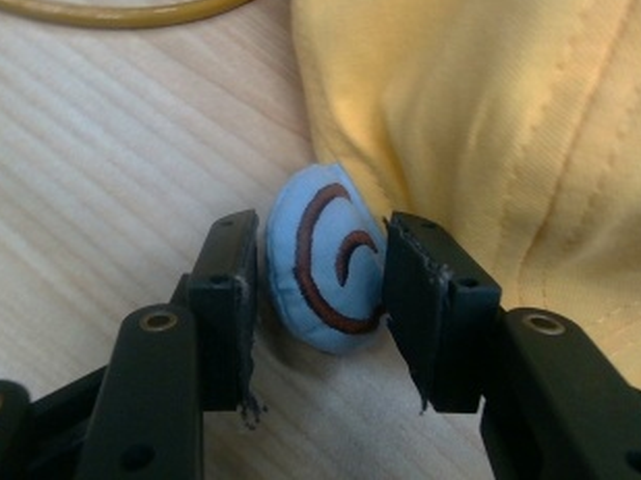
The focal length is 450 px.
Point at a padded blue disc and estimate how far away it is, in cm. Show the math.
Location: (326, 279)
Edge pixels: (325, 165), (325, 350)
Size in pixels = 350 - 165 = 185 px
Physical size ≈ 4.2 cm
Distance = focal length * physical size / size in pixels = 450 * 4.2 / 185 = 10.2 cm
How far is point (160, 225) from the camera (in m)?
0.113
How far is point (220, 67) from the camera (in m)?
0.136
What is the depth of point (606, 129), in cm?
8.7
